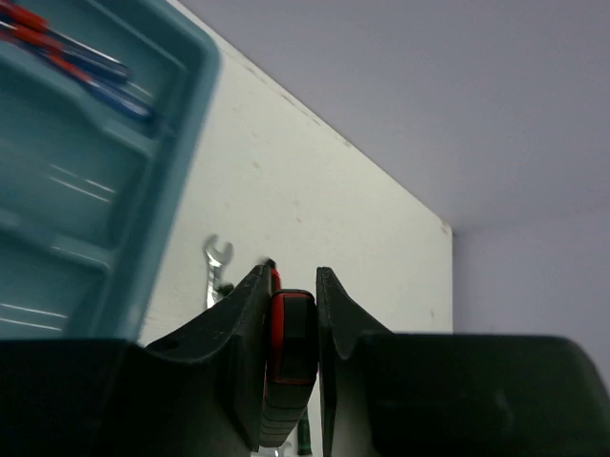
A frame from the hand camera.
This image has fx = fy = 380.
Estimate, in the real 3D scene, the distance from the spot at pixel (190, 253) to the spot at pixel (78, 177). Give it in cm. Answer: roughly 14.0 centimeters
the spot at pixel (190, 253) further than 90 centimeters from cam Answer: nope
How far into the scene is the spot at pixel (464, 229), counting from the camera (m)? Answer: roughly 0.978 meters
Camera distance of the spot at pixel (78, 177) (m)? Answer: roughly 0.356 meters
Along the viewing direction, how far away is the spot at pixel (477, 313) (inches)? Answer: roughly 35.3 inches
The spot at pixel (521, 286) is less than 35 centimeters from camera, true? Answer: nope
